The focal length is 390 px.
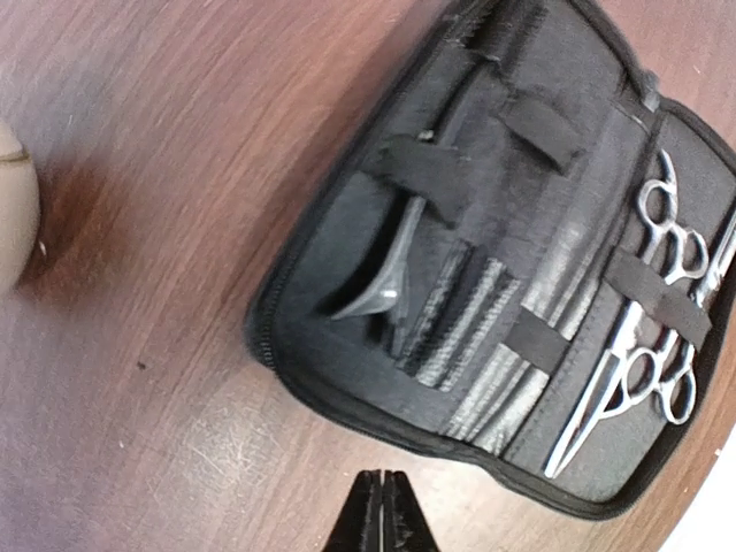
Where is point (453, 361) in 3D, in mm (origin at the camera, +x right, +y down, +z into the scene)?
(30, 30, 152)

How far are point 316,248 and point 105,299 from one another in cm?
11.1

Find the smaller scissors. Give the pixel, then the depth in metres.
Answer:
(676, 236), 0.151 metres

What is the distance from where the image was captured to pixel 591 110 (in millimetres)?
154

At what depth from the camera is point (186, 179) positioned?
6.20 inches

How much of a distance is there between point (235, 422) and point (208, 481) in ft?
0.121

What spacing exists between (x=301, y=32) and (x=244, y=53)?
3.0cm

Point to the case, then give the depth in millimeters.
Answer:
(460, 265), 149 millimeters

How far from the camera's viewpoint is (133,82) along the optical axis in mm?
156

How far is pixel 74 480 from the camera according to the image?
0.156 meters

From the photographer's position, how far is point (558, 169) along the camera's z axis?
0.151 m

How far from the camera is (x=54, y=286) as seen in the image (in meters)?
0.155

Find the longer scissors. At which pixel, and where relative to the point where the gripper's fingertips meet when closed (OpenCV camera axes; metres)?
[615,391], offset (0.110, -0.005, 0.060)

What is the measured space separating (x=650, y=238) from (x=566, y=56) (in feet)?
0.320

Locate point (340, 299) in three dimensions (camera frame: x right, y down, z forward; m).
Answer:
(-0.014, 0.005, 0.150)

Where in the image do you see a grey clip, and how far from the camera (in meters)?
(385, 282), 0.147 meters

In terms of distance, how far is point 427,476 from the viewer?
16.1cm

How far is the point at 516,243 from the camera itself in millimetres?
150
